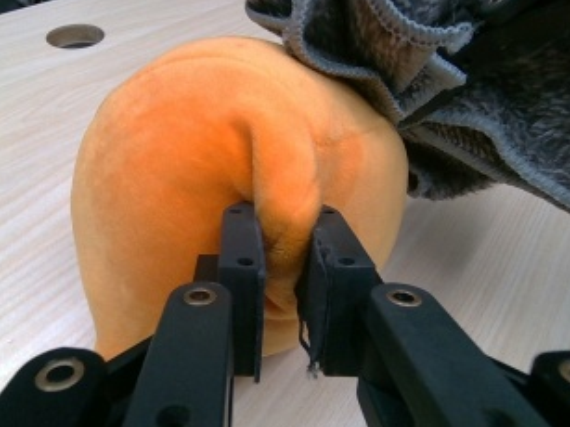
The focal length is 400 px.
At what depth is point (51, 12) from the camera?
36.9 cm

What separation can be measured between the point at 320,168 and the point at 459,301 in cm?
14.5

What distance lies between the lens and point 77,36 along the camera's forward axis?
0.36 metres

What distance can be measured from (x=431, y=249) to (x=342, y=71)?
13.2 cm

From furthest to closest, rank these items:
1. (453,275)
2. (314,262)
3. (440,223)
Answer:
1. (440,223)
2. (453,275)
3. (314,262)

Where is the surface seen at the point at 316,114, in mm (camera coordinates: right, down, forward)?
(8, -25, 103)

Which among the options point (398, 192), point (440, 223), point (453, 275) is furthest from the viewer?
point (440, 223)

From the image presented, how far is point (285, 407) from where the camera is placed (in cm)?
16.2

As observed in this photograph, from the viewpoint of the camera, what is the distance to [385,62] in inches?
5.37

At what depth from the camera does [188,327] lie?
62 millimetres

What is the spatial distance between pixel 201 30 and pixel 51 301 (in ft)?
0.97

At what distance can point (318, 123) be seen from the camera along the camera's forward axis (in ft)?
0.33

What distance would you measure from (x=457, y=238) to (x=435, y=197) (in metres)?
0.06

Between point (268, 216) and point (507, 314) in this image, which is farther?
point (507, 314)

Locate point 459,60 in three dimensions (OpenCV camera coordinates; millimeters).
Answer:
(57, -50, 138)

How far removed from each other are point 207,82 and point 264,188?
2.9cm

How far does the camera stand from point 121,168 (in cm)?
10.1

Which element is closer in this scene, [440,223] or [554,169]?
[554,169]

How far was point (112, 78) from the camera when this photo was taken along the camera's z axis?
30.3 centimetres

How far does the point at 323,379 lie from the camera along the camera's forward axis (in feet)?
0.56

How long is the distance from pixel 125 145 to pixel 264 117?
0.04 m

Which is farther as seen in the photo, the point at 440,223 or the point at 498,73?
the point at 440,223

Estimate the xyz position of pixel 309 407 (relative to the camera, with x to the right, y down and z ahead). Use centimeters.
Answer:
(0.9, 7.8, 16.3)
